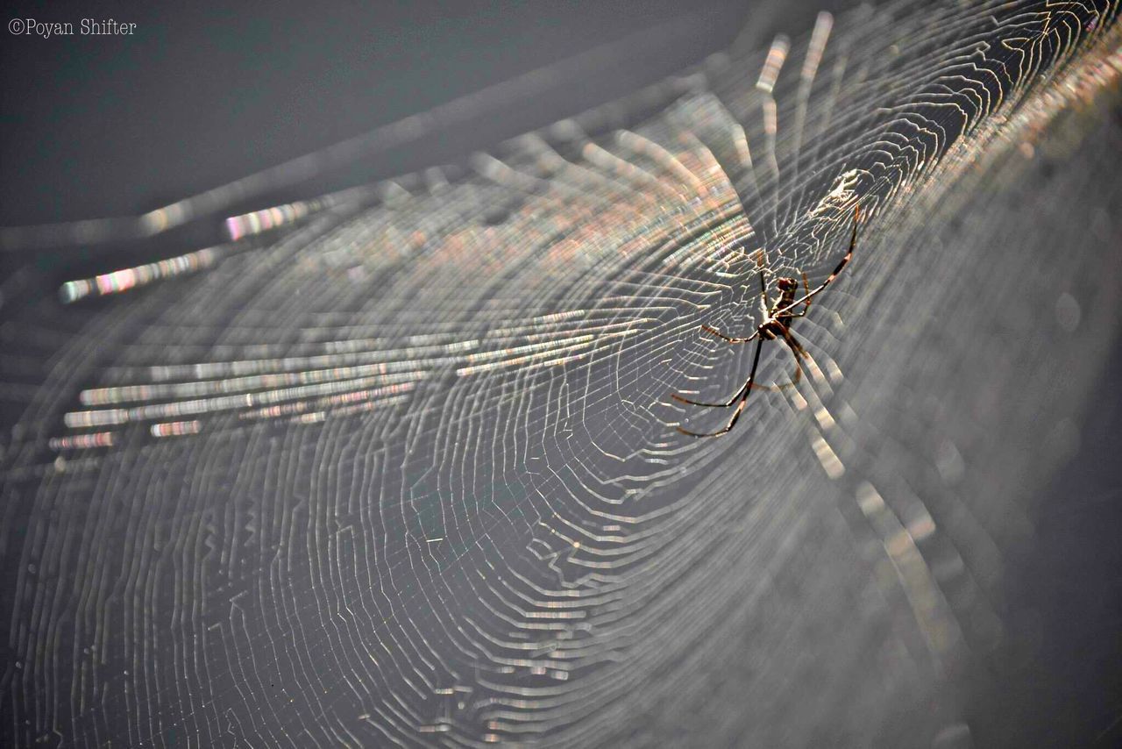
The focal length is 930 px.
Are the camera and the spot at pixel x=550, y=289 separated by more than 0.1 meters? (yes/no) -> Yes.
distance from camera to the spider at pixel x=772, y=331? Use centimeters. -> In this image, the depth of the spider at pixel x=772, y=331 is roughly 21.8 centimeters.
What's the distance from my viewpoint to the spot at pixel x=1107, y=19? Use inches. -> The estimated depth of the spot at pixel x=1107, y=19 from the camera is 6.7 inches.
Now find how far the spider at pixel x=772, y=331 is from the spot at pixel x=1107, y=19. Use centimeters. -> As the crow flies, the spot at pixel x=1107, y=19 to the spider at pixel x=772, y=331 is 8.9 centimeters.
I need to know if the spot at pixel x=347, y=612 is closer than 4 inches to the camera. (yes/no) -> No.
